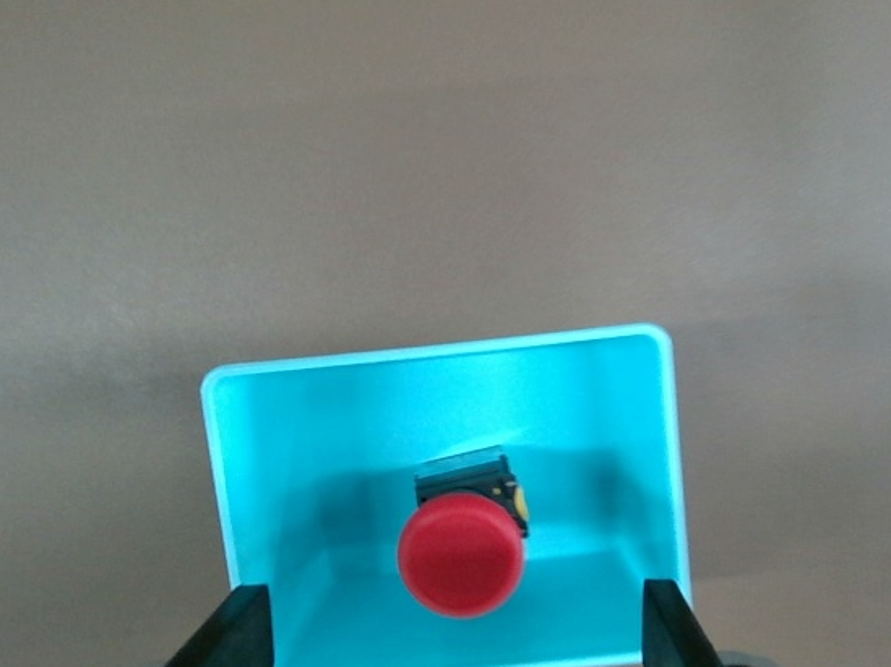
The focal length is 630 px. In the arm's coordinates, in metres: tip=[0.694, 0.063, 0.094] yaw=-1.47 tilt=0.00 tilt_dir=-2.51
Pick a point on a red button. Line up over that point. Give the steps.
Red button: pixel (460, 550)
Spot straight below the gripper: (465, 560)
Error right in the image ≈ -0.002 m
Error up in the image ≈ 0.003 m
Image right, in the arm's axes = (cos(yaw), sin(yaw)) = (cos(-1.47), sin(-1.47)) = (0.101, -0.995)
Image up, in the arm's axes = (-sin(yaw), cos(yaw)) = (0.995, 0.101)
Move = error right × image right + error up × image up = -0.002 × (0.101, -0.995) + 0.003 × (0.995, 0.101) = (0.003, 0.002) m
Goal = tip + move = (0.694, 0.063) + (0.003, 0.002) = (0.697, 0.065) m
Distance to move = √(0.003² + 0.002²) = 0.004 m
Lined up to begin with (within 0.02 m)? 0.004 < 0.02, so yes
